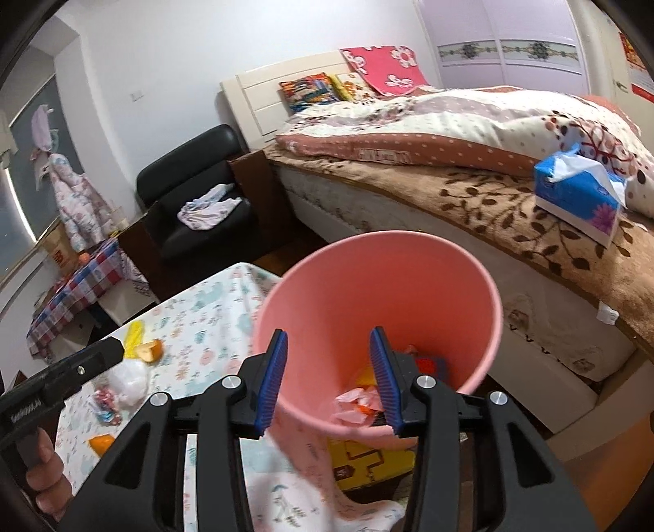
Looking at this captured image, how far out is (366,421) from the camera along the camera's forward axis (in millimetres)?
321

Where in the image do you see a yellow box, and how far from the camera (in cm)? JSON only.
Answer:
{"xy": [363, 462], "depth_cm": 28.9}

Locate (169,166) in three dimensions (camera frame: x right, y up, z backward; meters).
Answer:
(-1.086, 0.705, -1.369)

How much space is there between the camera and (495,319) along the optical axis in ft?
0.520

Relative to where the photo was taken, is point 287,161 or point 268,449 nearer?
point 268,449

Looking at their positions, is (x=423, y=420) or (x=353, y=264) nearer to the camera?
(x=423, y=420)

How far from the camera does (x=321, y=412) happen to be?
288 mm

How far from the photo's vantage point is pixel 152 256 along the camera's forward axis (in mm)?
1086

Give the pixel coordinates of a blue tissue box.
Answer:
(576, 201)

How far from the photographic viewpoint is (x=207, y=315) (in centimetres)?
33.1

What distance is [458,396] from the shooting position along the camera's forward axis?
71 mm

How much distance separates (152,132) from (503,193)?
2.060m

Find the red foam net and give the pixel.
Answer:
(429, 364)

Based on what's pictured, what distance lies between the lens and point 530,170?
292 mm

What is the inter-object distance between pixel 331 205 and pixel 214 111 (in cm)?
141.3

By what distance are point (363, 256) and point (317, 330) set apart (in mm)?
110

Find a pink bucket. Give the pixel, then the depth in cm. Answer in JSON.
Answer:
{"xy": [379, 286], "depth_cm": 31.9}

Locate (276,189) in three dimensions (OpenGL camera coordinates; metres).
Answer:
(-0.273, 0.423, -1.257)

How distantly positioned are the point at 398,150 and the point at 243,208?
0.917m

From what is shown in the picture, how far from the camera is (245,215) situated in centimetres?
120.5
